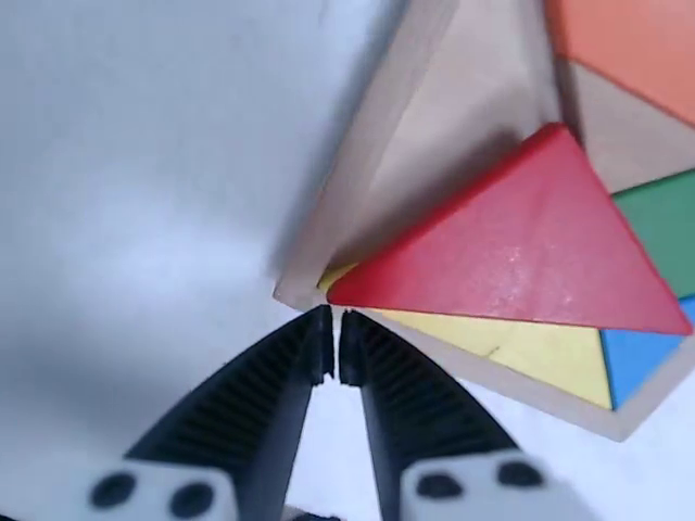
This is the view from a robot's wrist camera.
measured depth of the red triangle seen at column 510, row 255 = 13.2cm
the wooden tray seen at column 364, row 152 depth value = 12.6cm
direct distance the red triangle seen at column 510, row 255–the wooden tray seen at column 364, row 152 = 4.8cm
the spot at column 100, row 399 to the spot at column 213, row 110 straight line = 10.3cm
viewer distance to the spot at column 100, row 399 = 16.1cm
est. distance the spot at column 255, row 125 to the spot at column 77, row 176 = 5.1cm
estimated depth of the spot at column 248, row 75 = 12.0cm
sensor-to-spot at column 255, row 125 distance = 12.5cm
